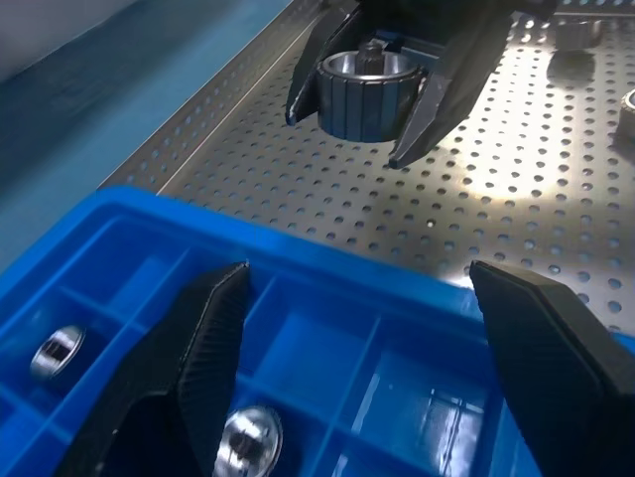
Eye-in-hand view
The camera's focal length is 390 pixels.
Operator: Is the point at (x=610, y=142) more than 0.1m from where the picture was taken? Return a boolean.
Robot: true
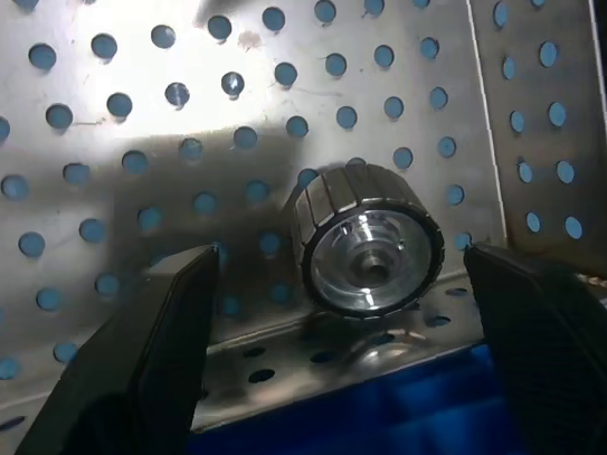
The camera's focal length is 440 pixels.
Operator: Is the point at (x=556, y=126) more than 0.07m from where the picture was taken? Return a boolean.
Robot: true
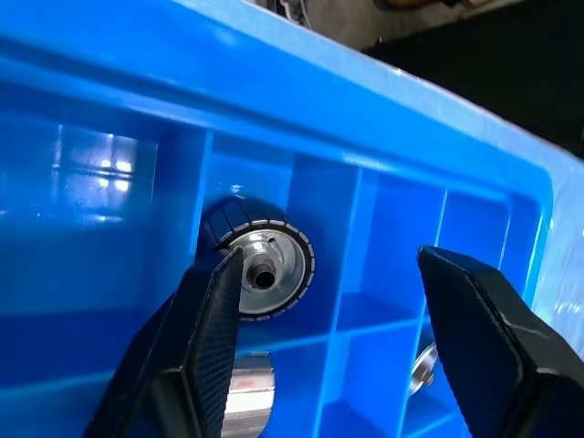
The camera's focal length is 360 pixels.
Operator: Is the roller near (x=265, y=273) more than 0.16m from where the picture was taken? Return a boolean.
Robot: false
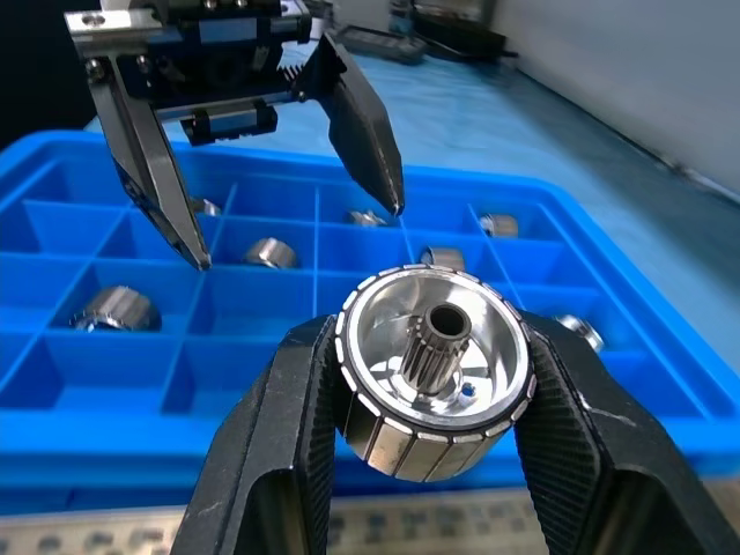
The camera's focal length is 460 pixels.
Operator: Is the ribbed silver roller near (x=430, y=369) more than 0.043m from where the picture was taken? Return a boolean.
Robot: true
